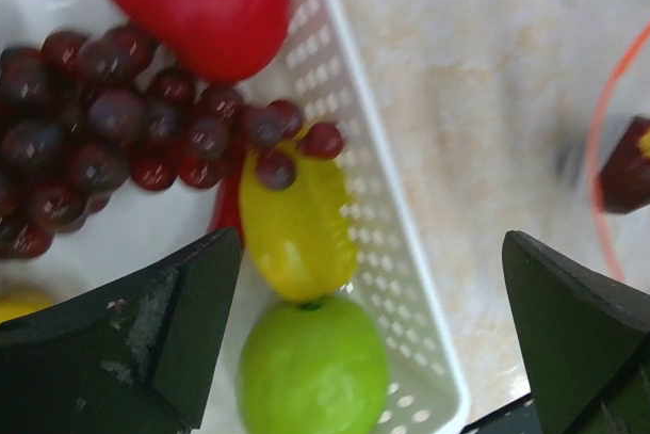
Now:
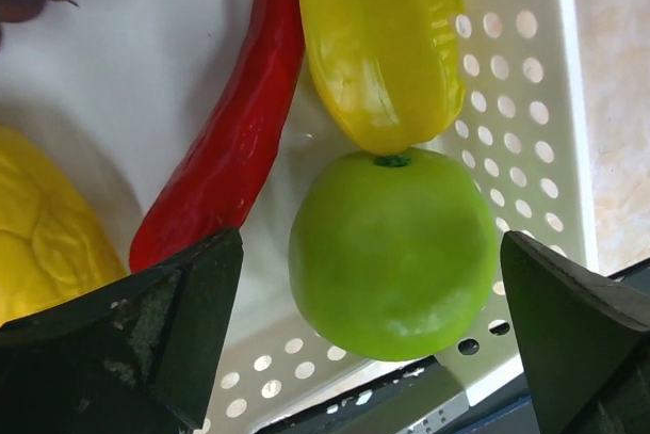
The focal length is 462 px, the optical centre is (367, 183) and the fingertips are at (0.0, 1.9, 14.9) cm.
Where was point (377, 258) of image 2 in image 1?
[294, 377]
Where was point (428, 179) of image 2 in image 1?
[331, 317]
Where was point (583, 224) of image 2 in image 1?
[444, 344]
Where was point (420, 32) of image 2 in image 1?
[319, 220]
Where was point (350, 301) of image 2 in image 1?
[273, 411]
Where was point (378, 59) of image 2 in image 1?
[293, 238]
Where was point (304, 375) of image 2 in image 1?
out of view
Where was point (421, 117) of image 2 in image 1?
[325, 274]
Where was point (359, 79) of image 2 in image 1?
[281, 252]
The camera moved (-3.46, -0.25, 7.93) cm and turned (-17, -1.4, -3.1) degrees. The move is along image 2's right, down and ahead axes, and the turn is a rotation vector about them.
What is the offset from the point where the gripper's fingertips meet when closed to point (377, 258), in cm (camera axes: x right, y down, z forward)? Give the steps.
Match in image 1: (294, 377)
Lens distortion: small
Without the rotation = (294, 377) rotated by (17, 1.4, 3.1) degrees = (304, 226)
Parallax in x = 304 - 377 = -73 px
Pixels from centre = 304 - 367 = -63 px
Depth = (focal length · move right - pixels from centre · move ahead) / parallax = (462 · (-3.46) - (-63) · 7.93) / (-73) = (-1598.52 - (-499.59)) / (-73) = -1098.93 / (-73) = 15.1 cm
Right of the camera = (x - centre x) · depth / focal length = (377 - 367) · 15.1 / 462 = 0.3 cm
Down from the camera = (y - centre y) · depth / focal length = (258 - 183) · 15.1 / 462 = 2.5 cm
Offset = (right, down, depth) - fingertips = (0.3, 2.5, 15.1) - (0.0, 1.9, 14.9) = (0.3, 0.6, 0.2) cm
Between the fingers? yes
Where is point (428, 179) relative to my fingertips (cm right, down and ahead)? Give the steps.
Match in image 1: (331, 317)
Lens distortion: small
Without the rotation = (331, 317) rotated by (17, 1.4, 3.1) degrees = (340, 175)
Parallax in x = 340 - 428 = -88 px
Pixels from centre = 340 - 367 = -27 px
Depth = (focal length · move right - pixels from centre · move ahead) / parallax = (462 · (-3.46) - (-27) · 7.93) / (-88) = (-1598.52 - (-214.11)) / (-88) = -1384.41 / (-88) = 15.7 cm
Right of the camera = (x - centre x) · depth / focal length = (428 - 367) · 15.7 / 462 = 2.1 cm
Down from the camera = (y - centre y) · depth / focal length = (179 - 183) · 15.7 / 462 = -0.1 cm
Offset = (right, down, depth) - fingertips = (2.1, -0.1, 15.7) - (0.0, 1.9, 14.9) = (2.1, -2.0, 0.8) cm
Between the fingers? no
